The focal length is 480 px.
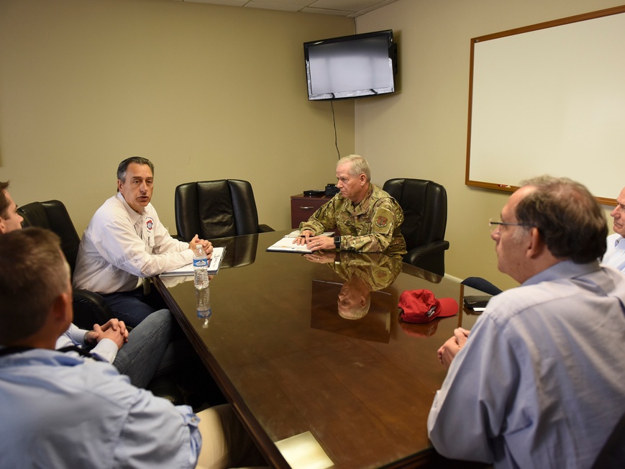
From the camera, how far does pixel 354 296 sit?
78.2 inches

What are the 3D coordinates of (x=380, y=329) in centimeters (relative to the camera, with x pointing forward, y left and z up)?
(164, -23, -33)

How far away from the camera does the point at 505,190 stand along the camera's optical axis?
354cm

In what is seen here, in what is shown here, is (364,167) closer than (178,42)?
Yes

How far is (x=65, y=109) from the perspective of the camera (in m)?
3.86

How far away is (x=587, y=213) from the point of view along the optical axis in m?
1.03

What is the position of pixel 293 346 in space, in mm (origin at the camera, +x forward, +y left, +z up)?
(1549, 62, -361)

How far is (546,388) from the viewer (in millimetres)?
961

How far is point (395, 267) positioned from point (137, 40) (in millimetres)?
3051

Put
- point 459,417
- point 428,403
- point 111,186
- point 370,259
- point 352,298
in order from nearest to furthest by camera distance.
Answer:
point 459,417, point 428,403, point 352,298, point 370,259, point 111,186

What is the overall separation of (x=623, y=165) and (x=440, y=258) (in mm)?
1206

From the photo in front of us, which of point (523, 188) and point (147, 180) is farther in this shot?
point (147, 180)

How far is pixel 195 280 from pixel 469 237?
2.58 meters

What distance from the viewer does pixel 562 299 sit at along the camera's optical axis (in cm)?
99

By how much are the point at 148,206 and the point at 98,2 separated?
6.60 ft

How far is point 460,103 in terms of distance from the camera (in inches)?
151

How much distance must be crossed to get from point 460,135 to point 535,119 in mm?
702

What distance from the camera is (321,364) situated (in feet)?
4.67

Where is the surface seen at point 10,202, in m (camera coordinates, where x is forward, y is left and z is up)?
(1.70, 1.05, 0.11)

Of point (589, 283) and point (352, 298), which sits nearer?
point (589, 283)

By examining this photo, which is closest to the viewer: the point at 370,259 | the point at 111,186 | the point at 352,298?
the point at 352,298

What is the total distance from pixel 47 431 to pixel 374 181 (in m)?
4.37

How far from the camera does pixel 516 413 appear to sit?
99 cm
